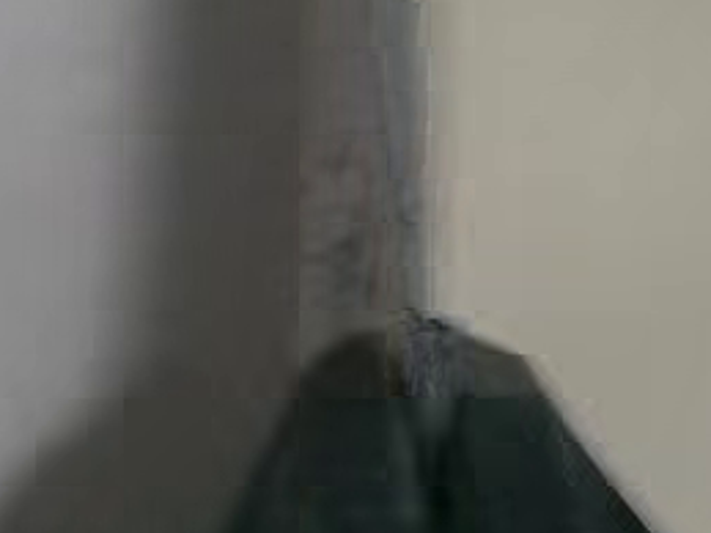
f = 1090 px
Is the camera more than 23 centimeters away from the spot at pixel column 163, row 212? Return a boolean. False
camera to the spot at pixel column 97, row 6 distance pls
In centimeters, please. About 12.7 centimeters from the camera.
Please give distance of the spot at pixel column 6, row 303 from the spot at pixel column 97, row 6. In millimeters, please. ~41 millimeters
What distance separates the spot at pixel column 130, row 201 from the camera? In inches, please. The spot at pixel column 130, row 201 sits about 4.5 inches away.
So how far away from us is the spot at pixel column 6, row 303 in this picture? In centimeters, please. That's 10.5 centimeters.
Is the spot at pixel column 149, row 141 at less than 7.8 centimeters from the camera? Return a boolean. False
